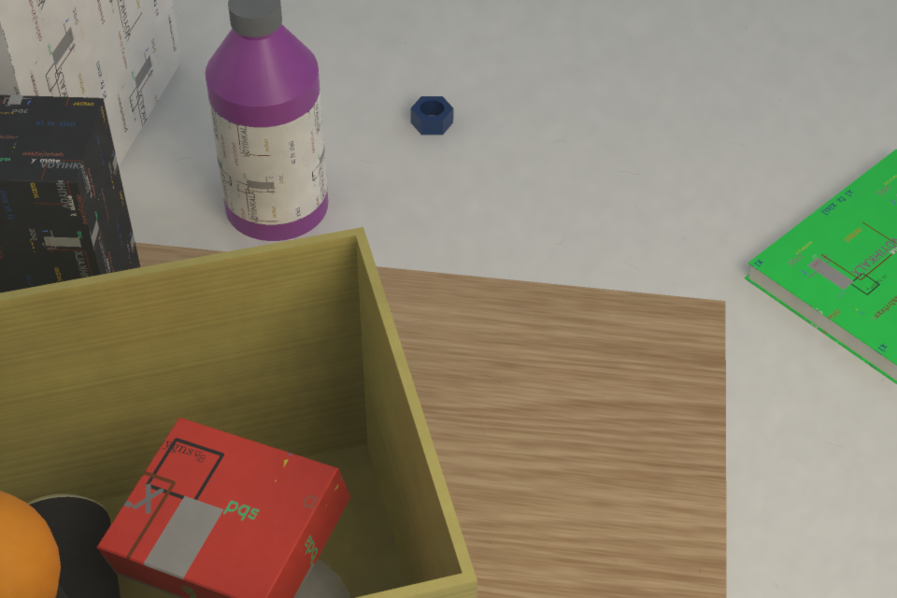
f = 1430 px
As the crow flies, the nut @ (429, 121) to the surface at (746, 563) is 380 millimetres.
The 3D distance between the box @ (224, 518) and the surface at (882, 49) comes to 649 millimetres.
The box @ (224, 518) has a depth from the camera of 646 millimetres.
The distance from the camera to the nut @ (429, 121) is 975 millimetres.
From where the picture was taken, the surface at (88, 206) is about 726 millimetres away.
The distance from the camera to the bottle @ (267, 125) is 843 millimetres.
The surface at (882, 49) lies at roughly 1051 millimetres from the camera.
From the lens, the surface at (491, 134) is about 985 millimetres away.
